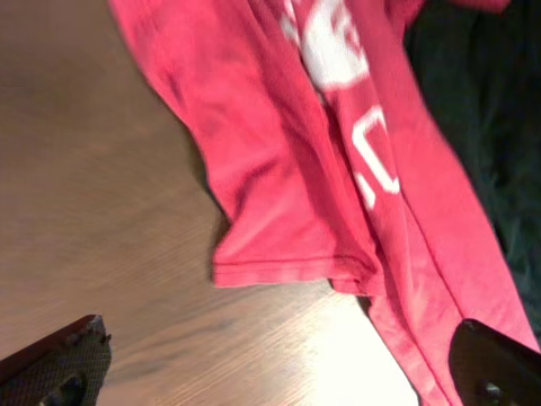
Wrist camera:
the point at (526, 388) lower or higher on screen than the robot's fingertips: Lower.
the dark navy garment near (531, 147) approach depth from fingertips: 22.6 cm.
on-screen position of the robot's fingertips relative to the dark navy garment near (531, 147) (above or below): Below.
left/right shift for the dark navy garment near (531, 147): Right by 21.1 cm.
